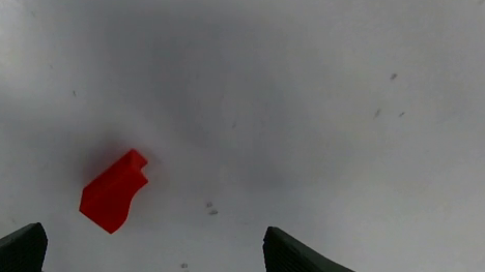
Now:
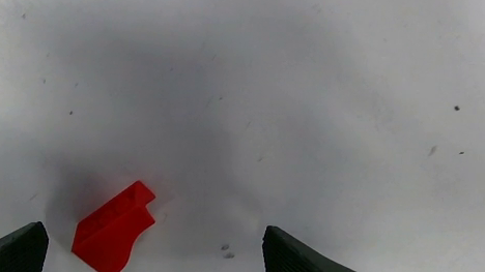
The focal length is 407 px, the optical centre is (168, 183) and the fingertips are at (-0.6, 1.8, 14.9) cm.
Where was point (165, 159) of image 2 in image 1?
[155, 129]
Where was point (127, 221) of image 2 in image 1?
[125, 183]
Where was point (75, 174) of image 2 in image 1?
[80, 143]
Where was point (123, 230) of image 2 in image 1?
[122, 190]
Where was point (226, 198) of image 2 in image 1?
[209, 161]
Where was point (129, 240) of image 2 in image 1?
[127, 199]
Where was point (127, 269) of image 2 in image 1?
[127, 224]
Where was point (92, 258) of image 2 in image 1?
[97, 215]
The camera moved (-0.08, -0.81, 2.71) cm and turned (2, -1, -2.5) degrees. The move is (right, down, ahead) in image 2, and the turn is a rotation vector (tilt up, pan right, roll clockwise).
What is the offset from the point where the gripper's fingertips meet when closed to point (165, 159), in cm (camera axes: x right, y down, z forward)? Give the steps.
In image 1: (155, 129)
Lens distortion: small
Without the rotation = (155, 129) rotated by (-2, 1, 2.5) degrees = (164, 143)
Parallax in y = 143 - 159 = -16 px
Pixels from centre = 143 - 183 = -40 px
Depth = (focal length · move down - pixels from centre · move ahead) / parallax = (407 · (-0.81) - (-40) · 2.71) / (-16) = (-329.67 - (-108.4)) / (-16) = -221.27 / (-16) = 13.8 cm
Right of the camera = (x - centre x) · depth / focal length = (165 - 168) · 13.8 / 407 = -0.1 cm
Down from the camera = (y - centre y) · depth / focal length = (159 - 183) · 13.8 / 407 = -0.8 cm
From the fingertips = (right, down, depth) - fingertips = (-0.1, -0.8, 13.8) - (-0.6, 1.8, 14.9) = (0.5, -2.6, -1.1) cm
Between the fingers? no
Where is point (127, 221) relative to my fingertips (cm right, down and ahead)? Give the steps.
In image 1: (125, 183)
Lens distortion: small
Without the rotation = (125, 183) rotated by (-2, 1, 2.5) degrees = (132, 195)
Parallax in y = 195 - 221 = -26 px
Pixels from centre = 195 - 183 = 12 px
Depth = (focal length · move down - pixels from centre · move ahead) / parallax = (407 · (-0.81) - 12 · 2.71) / (-26) = (-329.67 - 32.52) / (-26) = -362.19 / (-26) = 13.9 cm
Right of the camera = (x - centre x) · depth / focal length = (127 - 168) · 13.9 / 407 = -1.4 cm
Down from the camera = (y - centre y) · depth / focal length = (221 - 183) · 13.9 / 407 = 1.3 cm
From the fingertips = (right, down, depth) - fingertips = (-1.4, 1.3, 13.9) - (-0.6, 1.8, 14.9) = (-0.8, -0.5, -1.0) cm
Between the fingers? maybe
